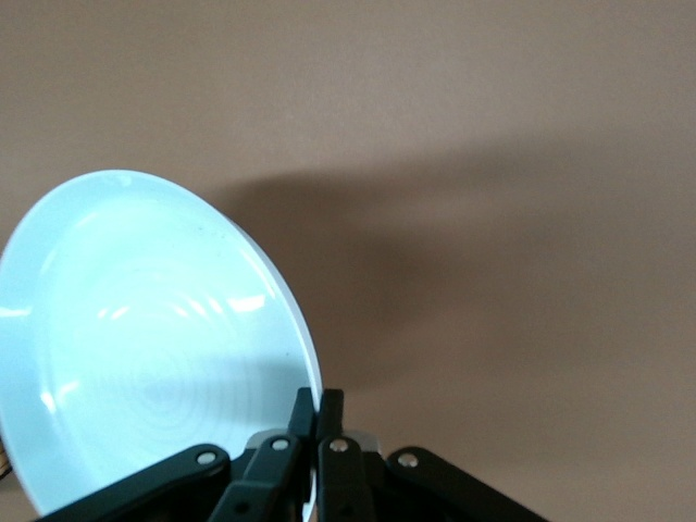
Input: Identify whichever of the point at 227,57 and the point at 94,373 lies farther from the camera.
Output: the point at 227,57
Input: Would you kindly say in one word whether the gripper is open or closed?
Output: Closed
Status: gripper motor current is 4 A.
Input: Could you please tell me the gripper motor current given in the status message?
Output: The gripper motor current is 4 A.
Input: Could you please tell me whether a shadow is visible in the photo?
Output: Yes, there is.
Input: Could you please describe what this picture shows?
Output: A black robotic gripper holds a shiny, pale bluish-white round plate by its edge in front of a plain beige-brown surface with a soft shadow on it.
